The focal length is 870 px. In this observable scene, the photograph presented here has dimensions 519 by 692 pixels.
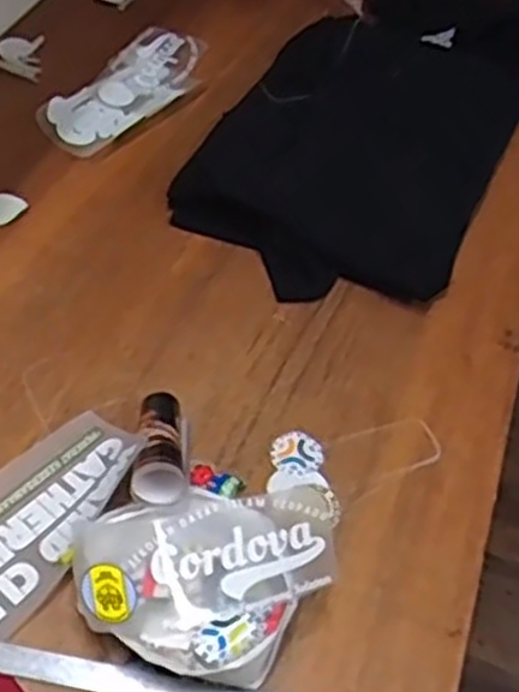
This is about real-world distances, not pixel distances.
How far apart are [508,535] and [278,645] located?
3.658 ft

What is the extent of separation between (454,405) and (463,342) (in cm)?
9.6

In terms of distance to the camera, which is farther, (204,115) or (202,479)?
(204,115)

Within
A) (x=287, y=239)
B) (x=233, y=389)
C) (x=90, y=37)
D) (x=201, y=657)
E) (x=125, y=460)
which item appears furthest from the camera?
(x=90, y=37)

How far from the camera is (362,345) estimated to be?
3.380 feet

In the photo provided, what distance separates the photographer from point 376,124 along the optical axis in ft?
3.836

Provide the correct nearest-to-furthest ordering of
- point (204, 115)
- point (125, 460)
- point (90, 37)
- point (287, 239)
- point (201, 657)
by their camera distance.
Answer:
1. point (201, 657)
2. point (125, 460)
3. point (287, 239)
4. point (204, 115)
5. point (90, 37)

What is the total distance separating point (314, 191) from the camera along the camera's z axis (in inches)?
44.59

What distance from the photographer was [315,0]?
1.514 meters

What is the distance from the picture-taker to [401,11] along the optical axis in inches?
57.33

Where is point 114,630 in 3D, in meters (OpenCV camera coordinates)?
(-0.124, 0.244, 0.748)

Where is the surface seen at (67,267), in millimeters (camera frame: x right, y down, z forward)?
(-238, -98, 1079)

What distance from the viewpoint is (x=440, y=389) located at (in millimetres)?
1002

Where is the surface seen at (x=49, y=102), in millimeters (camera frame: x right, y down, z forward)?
(-301, -350, 1251)

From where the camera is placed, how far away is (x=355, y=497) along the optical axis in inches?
35.44

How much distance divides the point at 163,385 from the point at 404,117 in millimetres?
525

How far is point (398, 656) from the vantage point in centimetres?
80.1

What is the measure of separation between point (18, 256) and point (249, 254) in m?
0.288

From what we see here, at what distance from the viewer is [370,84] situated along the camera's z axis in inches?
49.71

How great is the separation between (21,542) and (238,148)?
24.19 inches

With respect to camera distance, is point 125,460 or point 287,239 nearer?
point 125,460

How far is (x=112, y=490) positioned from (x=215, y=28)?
90.0 cm

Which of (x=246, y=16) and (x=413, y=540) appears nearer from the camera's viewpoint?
(x=413, y=540)
